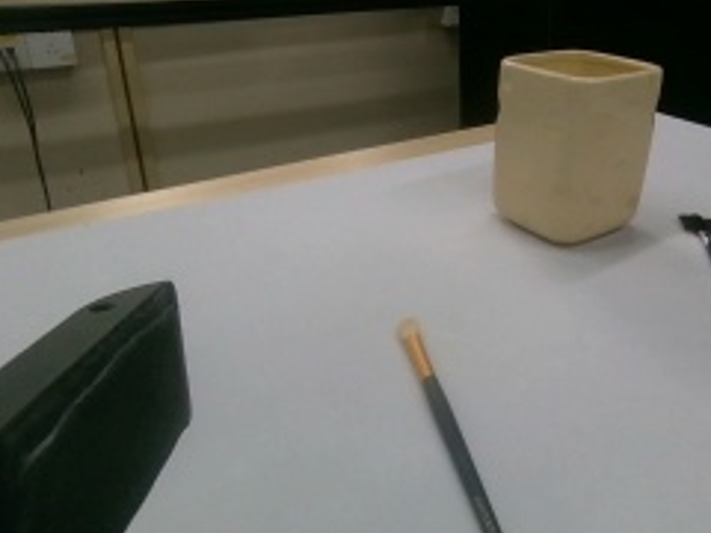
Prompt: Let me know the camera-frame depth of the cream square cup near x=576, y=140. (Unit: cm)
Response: That's 38.8 centimeters.

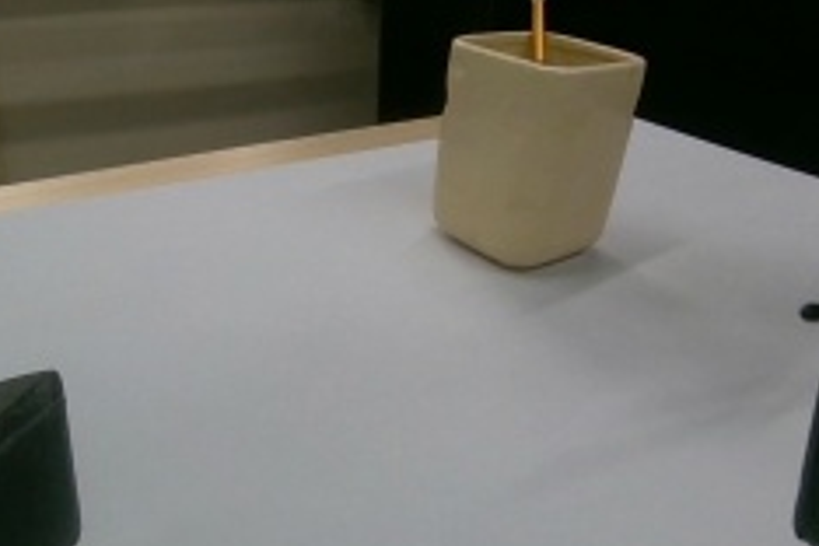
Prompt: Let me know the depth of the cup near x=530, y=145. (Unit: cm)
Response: That's 38.2 centimeters.

